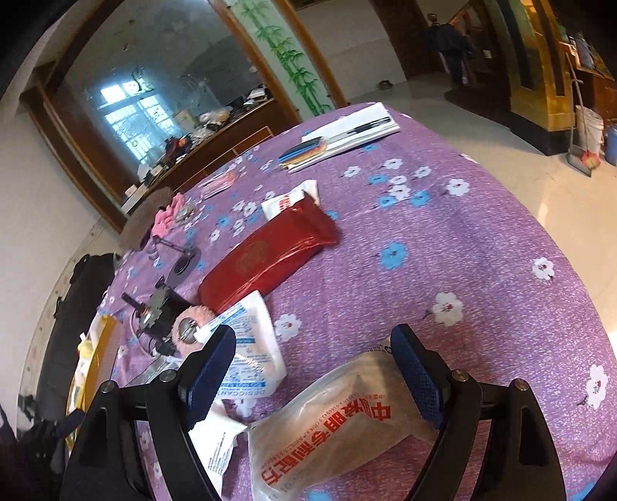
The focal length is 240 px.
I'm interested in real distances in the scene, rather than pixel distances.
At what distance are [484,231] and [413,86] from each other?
388.4 centimetres

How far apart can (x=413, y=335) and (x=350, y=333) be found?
0.063 metres

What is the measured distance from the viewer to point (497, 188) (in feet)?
0.526

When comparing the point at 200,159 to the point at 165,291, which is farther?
the point at 200,159

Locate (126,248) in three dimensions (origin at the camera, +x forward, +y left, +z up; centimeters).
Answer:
(56.8, 55.9, 5.2)

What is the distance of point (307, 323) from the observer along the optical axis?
0.177 meters

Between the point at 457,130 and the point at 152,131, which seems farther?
the point at 457,130

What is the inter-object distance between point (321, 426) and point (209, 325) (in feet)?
0.431

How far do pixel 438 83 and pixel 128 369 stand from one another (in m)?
4.150

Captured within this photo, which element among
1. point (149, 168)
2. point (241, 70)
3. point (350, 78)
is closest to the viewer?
point (241, 70)

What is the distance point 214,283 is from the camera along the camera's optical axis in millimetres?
231

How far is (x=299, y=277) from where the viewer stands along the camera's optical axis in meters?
0.213

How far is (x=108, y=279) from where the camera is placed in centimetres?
112.0

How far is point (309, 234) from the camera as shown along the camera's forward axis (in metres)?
0.215

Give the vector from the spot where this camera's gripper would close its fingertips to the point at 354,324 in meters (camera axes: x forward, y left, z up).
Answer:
(0.029, -0.029, -0.004)

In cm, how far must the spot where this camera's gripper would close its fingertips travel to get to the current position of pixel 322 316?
4.6

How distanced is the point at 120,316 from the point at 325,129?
550mm

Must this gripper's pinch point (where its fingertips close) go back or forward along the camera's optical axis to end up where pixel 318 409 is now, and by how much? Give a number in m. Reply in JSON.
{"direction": "back", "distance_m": 0.028}

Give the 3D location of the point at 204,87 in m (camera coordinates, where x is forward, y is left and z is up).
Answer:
(0.917, 0.562, 0.945)

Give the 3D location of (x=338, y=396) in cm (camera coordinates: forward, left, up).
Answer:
(10.3, -1.3, -6.3)

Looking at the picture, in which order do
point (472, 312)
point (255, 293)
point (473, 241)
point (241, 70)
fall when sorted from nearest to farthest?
point (472, 312), point (473, 241), point (255, 293), point (241, 70)

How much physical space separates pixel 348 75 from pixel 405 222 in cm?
395.9

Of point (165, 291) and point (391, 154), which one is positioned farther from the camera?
point (391, 154)

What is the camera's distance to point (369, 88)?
9.869 feet

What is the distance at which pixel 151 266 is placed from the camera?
0.427 meters

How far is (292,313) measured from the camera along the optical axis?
191 millimetres

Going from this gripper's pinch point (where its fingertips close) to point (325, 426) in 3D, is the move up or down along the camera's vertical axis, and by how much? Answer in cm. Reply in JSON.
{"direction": "down", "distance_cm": 4.0}
